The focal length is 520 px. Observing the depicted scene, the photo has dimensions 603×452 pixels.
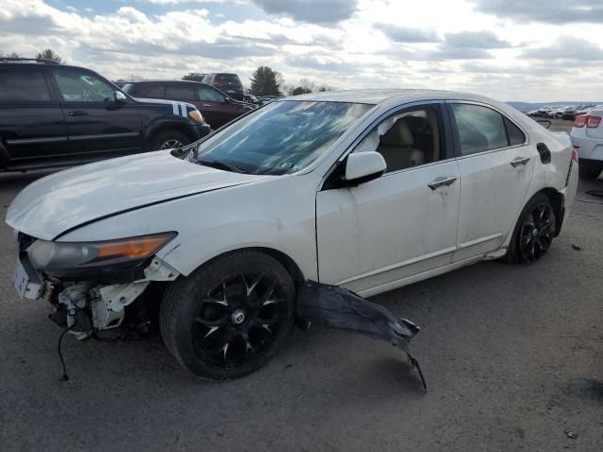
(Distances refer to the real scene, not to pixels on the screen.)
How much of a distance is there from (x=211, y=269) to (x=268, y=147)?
1.13 metres

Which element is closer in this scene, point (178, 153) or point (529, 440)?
point (529, 440)

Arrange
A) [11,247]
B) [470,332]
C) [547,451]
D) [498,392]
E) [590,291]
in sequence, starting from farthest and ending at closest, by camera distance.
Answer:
[11,247] > [590,291] > [470,332] > [498,392] > [547,451]

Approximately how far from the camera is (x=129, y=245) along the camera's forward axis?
2.44 meters

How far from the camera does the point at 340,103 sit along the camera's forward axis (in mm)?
3601

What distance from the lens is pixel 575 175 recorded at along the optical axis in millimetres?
4689

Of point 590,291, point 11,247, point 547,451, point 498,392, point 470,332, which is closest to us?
point 547,451

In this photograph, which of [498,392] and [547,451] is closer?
[547,451]

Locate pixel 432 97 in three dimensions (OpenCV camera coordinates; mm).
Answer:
(942, -925, 3716)

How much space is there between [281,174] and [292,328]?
0.97 metres

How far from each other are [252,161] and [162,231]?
3.21ft

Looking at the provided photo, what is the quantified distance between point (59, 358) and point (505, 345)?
2.72m

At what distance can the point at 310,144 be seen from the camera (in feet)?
10.8

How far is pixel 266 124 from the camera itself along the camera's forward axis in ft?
12.4

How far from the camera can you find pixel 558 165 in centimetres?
441

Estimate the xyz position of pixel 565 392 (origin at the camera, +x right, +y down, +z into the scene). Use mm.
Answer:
(1412, 893, 2755)

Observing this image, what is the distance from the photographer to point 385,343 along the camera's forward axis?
3.27 m

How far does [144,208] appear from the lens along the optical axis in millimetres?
2585

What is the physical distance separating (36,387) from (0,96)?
584 cm

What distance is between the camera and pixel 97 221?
2.51 metres

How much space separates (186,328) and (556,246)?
159 inches

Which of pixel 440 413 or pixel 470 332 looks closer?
pixel 440 413

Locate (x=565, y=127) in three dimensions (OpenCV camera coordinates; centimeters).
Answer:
(1328, -497, 2589)
